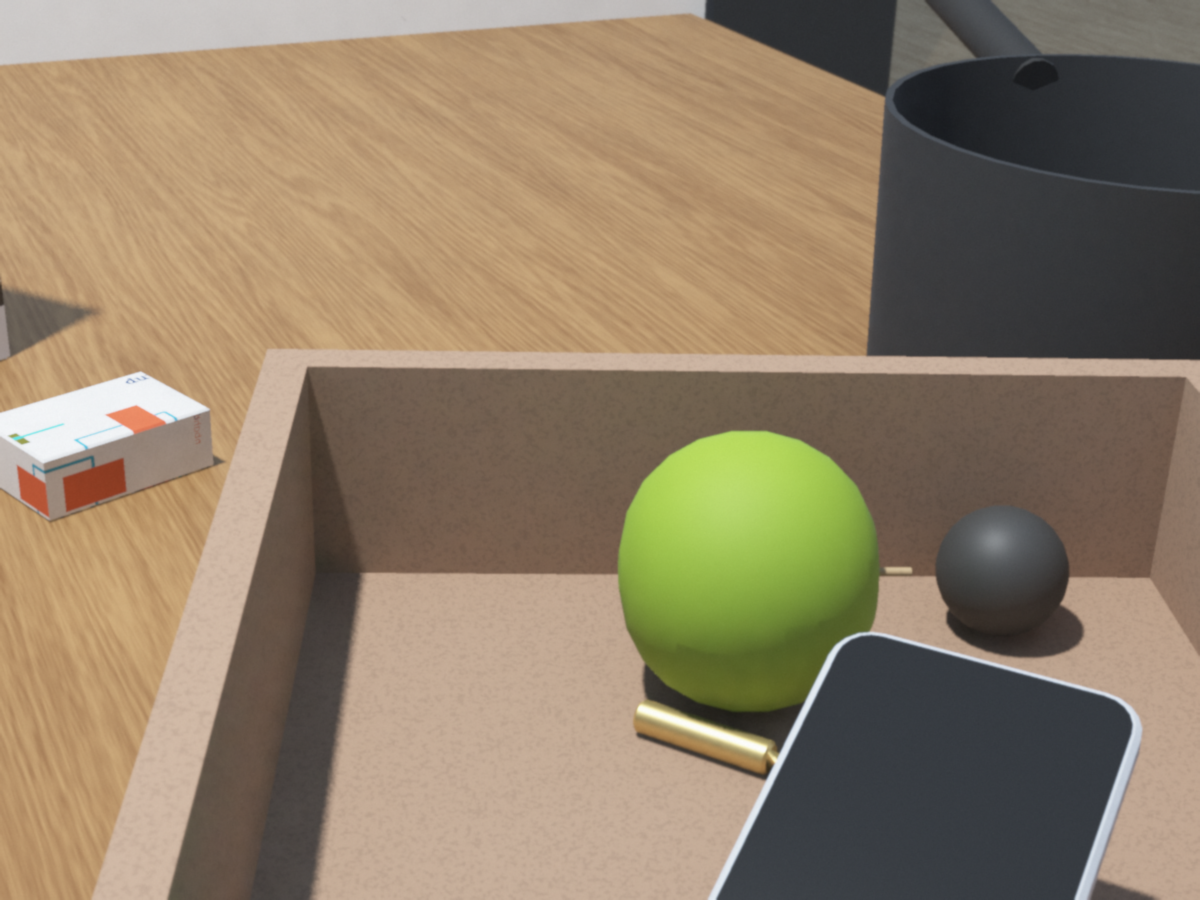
Distance of the point at x=477, y=539 from the lens? Reply in plain English.
=> 23.2in.
I want to know how far the ball located at x=1002, y=570 is from the box located at x=101, y=444. Reply in plain English.
=> Around 11.9in.
the camera and the ball located at x=1002, y=570 more than 30in apart? Reply YES or NO.
=> NO
Which is the more faraway one, the point at x=668, y=734 or the box located at x=101, y=444? Reply in plain English.
=> Probably the box located at x=101, y=444.
Estimate the camera's range to the point at x=1167, y=245. Reply in plain English.
=> Close to 24.5in.
How far away from the viewer does the point at x=1012, y=82 sit? Reply in plain English.
=> 31.1in.
How far into the scene is the point at x=304, y=517, counting from the camera? Reply in plain English.
=> Around 21.9in.
